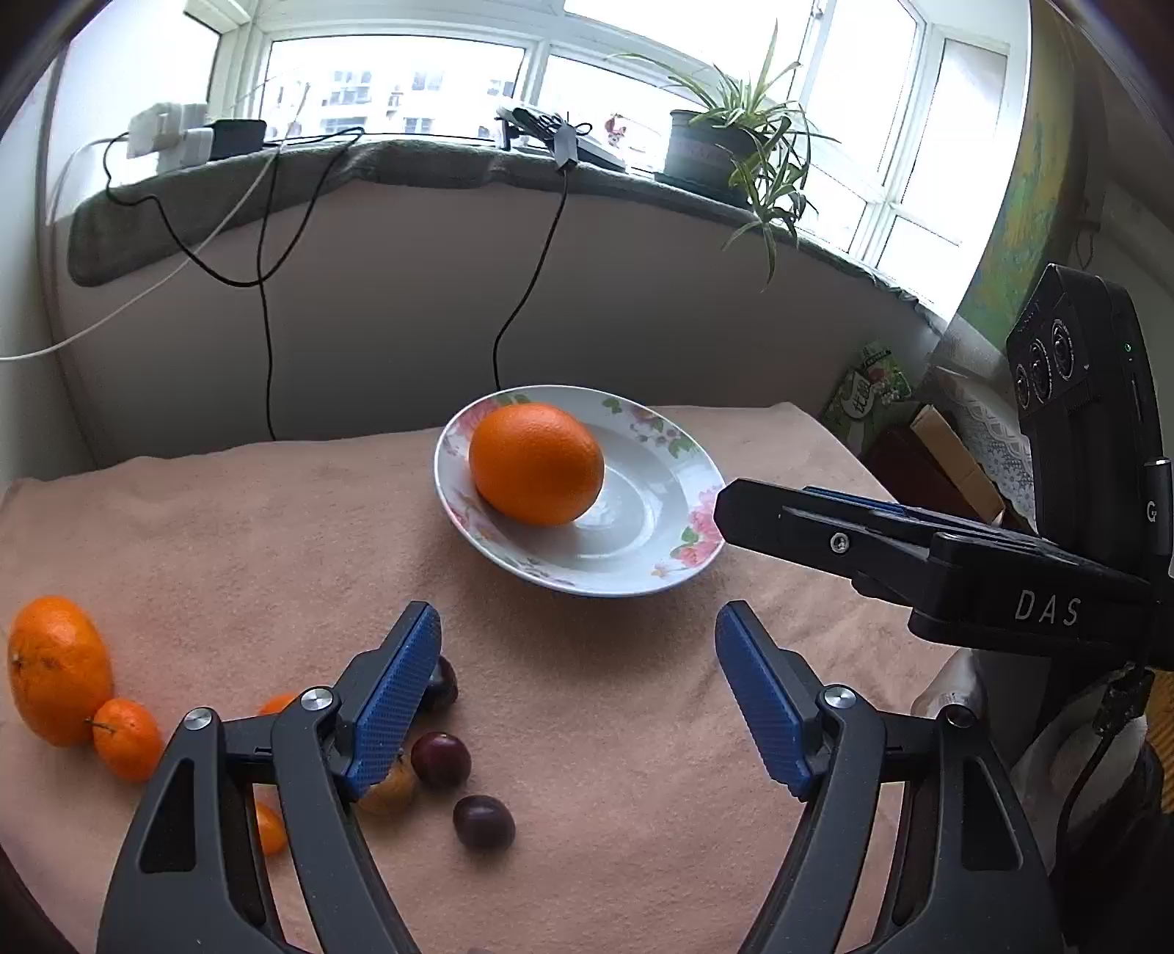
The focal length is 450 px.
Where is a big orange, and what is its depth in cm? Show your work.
Location: (536, 461)
Opposite edges: (469, 464), (603, 464)
Apparent span = 603 - 469 = 134 px
Real span ≈ 6.8 cm
Distance = focal length × real span / apparent span = 450 × 6.8 / 134 = 22.8 cm
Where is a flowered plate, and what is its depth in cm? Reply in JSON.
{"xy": [650, 534], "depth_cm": 26.8}
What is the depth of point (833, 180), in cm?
127.7
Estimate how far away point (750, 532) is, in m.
0.115
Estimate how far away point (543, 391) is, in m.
0.319
